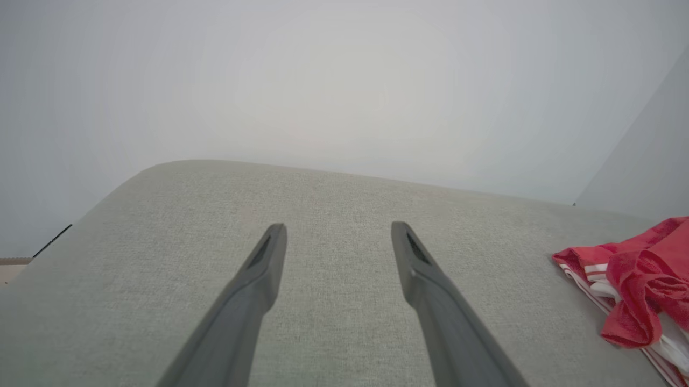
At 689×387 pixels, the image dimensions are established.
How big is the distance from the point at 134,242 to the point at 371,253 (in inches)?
9.40

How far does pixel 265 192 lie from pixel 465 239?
0.842ft

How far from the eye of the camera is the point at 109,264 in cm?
23.3

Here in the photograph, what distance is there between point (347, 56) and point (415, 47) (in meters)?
0.126

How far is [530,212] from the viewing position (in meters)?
0.366

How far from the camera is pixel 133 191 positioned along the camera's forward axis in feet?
1.075

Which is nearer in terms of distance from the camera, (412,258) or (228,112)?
(412,258)

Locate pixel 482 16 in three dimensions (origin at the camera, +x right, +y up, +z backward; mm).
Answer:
(243, 293, -442)

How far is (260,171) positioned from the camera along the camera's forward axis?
0.397m

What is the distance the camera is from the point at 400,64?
0.495 m

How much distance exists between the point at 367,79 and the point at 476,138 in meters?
0.283

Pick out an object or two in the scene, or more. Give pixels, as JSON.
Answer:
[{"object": "garment", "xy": [641, 291]}]

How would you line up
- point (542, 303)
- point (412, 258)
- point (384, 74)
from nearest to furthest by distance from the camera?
1. point (412, 258)
2. point (542, 303)
3. point (384, 74)

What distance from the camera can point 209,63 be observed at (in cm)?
48.4

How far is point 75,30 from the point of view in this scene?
0.445 meters

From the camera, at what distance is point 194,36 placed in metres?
0.458

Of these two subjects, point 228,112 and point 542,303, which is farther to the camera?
point 228,112

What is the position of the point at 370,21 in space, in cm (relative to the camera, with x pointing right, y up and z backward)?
(4.9, 28.1, -44.3)
